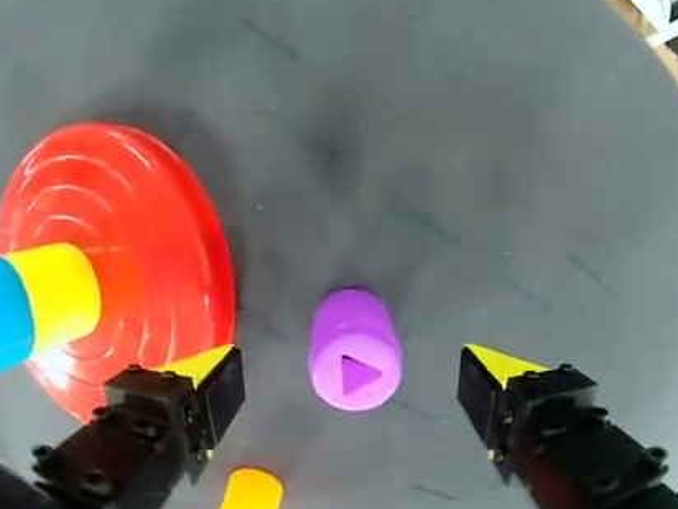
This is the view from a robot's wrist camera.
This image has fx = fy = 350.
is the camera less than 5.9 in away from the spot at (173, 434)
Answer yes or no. yes
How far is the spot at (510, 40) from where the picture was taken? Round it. 6 in
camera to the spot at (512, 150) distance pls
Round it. 6 in
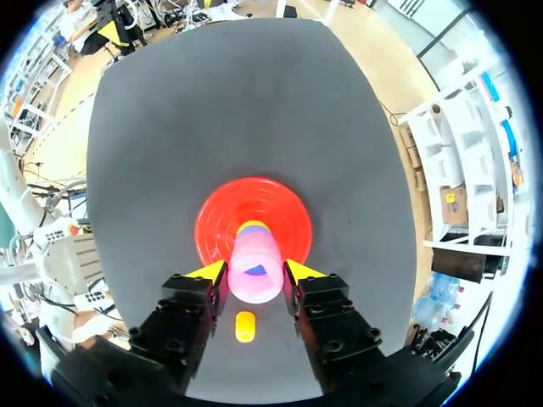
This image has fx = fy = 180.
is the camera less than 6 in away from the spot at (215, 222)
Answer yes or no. no
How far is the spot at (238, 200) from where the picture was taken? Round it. 10 in
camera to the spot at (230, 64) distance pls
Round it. 11 in
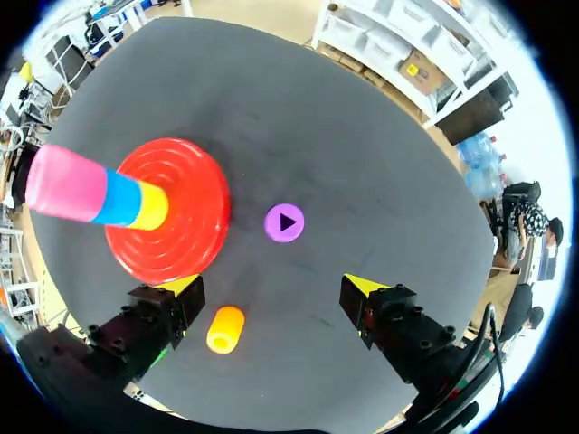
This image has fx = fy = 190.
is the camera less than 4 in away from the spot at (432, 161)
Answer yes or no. no
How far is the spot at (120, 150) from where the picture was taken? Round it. 8 in
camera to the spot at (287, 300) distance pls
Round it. 8 in
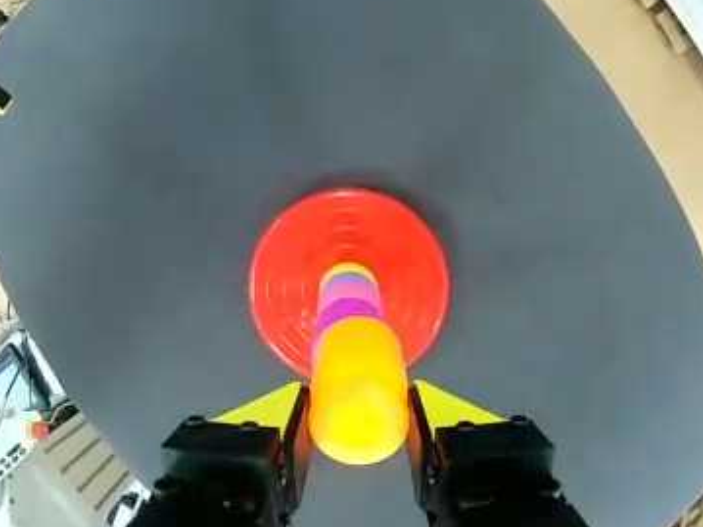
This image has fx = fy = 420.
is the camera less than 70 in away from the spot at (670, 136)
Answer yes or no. yes
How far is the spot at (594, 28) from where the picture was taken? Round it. 40 in
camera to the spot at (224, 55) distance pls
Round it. 14 in
